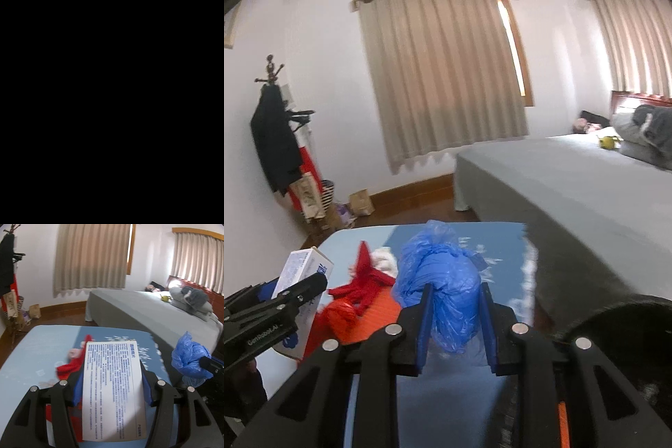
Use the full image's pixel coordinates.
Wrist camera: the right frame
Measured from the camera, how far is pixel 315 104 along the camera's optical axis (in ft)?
5.349

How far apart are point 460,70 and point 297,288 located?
7.560 ft

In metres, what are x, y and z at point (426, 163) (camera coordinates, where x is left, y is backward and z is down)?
(0.234, -2.222, -0.653)

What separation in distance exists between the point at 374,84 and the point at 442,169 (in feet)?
3.930

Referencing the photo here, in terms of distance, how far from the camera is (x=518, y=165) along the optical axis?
103.3cm

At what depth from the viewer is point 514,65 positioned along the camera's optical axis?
5.894ft

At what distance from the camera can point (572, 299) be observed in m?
0.526

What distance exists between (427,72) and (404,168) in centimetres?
106.4

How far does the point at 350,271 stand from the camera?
0.362 meters

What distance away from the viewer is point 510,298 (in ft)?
0.971

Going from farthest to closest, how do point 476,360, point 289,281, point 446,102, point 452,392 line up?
point 446,102, point 476,360, point 452,392, point 289,281

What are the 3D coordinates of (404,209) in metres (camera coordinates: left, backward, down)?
(0.452, -2.155, -0.145)

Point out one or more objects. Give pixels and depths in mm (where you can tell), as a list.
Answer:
- round black bin (662,345)
- box (301,266): 159 mm
- crumpled blue plastic bag (442,269): 128 mm

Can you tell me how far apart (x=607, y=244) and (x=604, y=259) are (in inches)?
1.87

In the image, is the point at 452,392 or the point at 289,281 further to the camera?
the point at 452,392

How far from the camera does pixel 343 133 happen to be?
187.4cm

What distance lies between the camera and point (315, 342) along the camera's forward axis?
23.4 cm

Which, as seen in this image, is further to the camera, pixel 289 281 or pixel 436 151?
pixel 436 151
